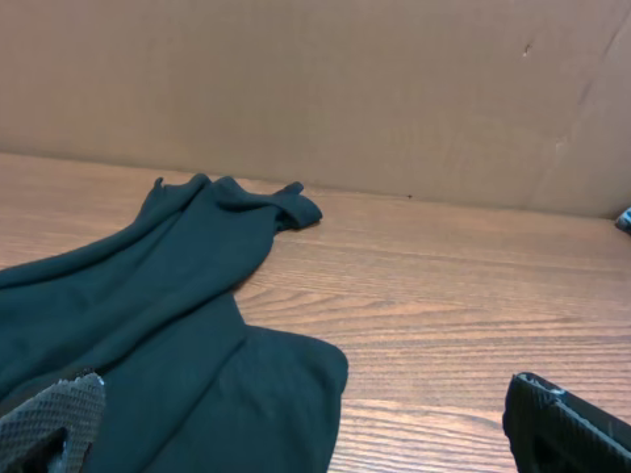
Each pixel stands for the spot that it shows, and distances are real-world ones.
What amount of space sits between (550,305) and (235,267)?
12.58 inches

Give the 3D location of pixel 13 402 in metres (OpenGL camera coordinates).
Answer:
(-0.052, -0.028, -0.071)

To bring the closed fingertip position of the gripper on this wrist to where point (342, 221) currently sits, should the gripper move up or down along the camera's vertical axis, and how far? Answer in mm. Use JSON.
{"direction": "up", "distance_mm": 53}

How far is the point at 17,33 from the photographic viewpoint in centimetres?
50.2

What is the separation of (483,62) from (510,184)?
0.623 feet

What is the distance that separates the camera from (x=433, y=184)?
0.62 meters

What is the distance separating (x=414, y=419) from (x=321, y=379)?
0.07 metres

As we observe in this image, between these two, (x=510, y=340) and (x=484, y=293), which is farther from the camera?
(x=484, y=293)

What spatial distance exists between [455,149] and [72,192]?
1.634 feet

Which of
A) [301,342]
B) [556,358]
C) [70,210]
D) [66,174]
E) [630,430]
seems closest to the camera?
[630,430]

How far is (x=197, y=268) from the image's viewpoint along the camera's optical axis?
0.39 metres

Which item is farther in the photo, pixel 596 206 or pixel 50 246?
pixel 596 206

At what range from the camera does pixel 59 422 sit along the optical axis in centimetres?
7.9

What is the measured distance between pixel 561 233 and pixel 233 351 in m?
0.50

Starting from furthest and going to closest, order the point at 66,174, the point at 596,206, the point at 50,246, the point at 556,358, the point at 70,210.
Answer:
the point at 596,206 > the point at 66,174 > the point at 70,210 > the point at 50,246 > the point at 556,358

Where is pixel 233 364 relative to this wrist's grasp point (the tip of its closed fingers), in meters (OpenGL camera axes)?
(-0.055, -0.058, -0.208)

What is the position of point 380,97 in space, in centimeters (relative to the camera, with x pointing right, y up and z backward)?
(8.3, 17.7, -54.6)

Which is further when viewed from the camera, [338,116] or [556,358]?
[338,116]

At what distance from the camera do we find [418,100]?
1.799ft

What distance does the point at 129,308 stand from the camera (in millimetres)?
322

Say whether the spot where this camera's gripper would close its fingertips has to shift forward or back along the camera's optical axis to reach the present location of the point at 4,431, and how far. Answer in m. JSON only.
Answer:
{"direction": "back", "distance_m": 0.030}

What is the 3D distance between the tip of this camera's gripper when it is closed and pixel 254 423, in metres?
0.20

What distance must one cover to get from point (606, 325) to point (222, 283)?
37.2 centimetres

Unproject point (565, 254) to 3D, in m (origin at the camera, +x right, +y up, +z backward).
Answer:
(0.316, -0.022, -0.544)

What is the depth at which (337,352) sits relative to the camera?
323mm

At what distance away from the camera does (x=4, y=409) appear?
0.07 m

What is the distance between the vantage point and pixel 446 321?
0.40m
